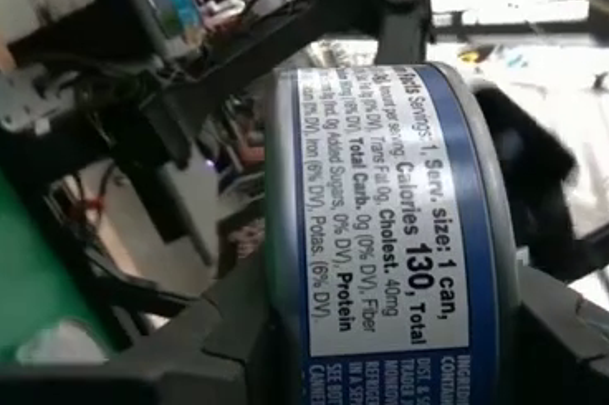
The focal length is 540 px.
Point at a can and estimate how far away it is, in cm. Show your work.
Pixel: (388, 222)
Edge pixels: (269, 263), (515, 255)
Size in the image = sqrt((515 - 269)^2 + (263 - 255)^2) = 246 px
Physical size: about 3.4 cm
Depth = focal length * physical size / size in the image = 540 * 3.4 / 246 = 7.5 cm
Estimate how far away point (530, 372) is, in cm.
7.0
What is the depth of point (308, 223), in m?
0.076
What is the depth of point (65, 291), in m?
0.473
